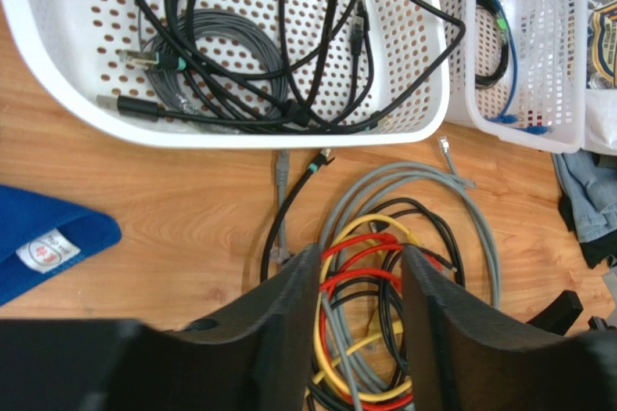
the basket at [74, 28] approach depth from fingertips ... 19.3 cm
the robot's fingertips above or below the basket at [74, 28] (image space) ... Below
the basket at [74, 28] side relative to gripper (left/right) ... Left
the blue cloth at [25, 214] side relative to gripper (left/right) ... Left
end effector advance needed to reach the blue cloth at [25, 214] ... 6.8 cm
